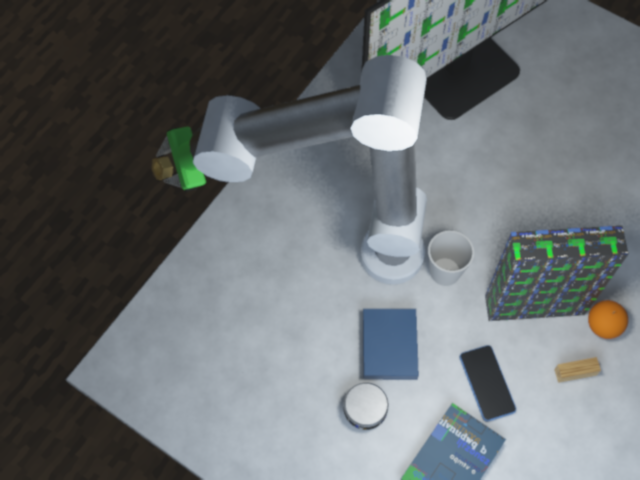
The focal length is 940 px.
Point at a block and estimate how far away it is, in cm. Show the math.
Pixel: (577, 369)
Opposite edges: (555, 374), (599, 365)
Span in pixels = √((599 − 555)² + (374 − 365)²) = 45 px
Actual span ≈ 8.5 cm
Depth = focal length × actual span / span in pixels = 940 × 8.5 / 45 = 177.6 cm
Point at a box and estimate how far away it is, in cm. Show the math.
Pixel: (390, 344)
Opposite edges: (391, 309), (391, 379)
Span in pixels = 379 − 309 = 70 px
Actual span ≈ 13.9 cm
Depth = focal length × actual span / span in pixels = 940 × 13.9 / 70 = 186.7 cm
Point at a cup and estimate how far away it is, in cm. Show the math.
Pixel: (449, 257)
Opposite edges: (451, 231), (451, 284)
Span in pixels = 284 − 231 = 53 px
Actual span ≈ 10.5 cm
Depth = focal length × actual span / span in pixels = 940 × 10.5 / 53 = 186.2 cm
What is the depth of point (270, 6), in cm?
329.6
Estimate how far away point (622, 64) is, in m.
2.114
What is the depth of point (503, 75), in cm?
209.3
